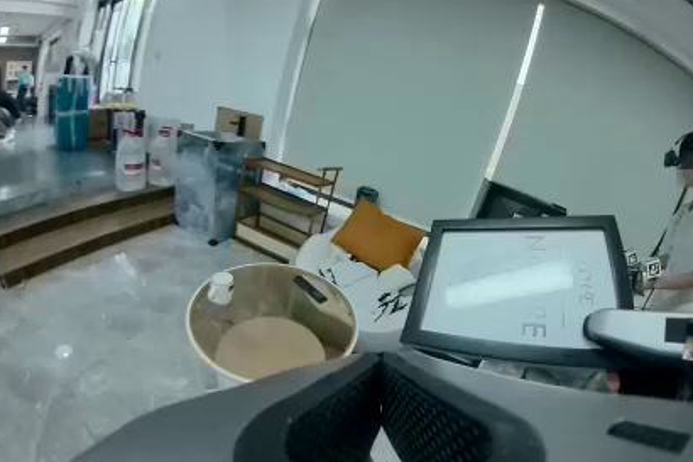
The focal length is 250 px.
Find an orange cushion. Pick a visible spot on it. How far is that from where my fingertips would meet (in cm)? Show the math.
Where the fingertips would meet: pixel (392, 345), depth ~ 11.0 cm
Orange cushion: pixel (382, 242), depth ~ 172.6 cm
Forward = object depth - fingertip depth = 172.6 - 11.0 = 161.6 cm
Right of the fingertips ~ 4.3 cm
Down from the fingertips ~ 5.1 cm
Distance = sqrt(forward**2 + right**2 + down**2) = sqrt(161.6**2 + 4.3**2 + 5.1**2) = 161.7 cm
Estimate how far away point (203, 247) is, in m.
1.74
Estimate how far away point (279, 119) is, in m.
2.04
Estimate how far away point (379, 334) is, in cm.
126.9
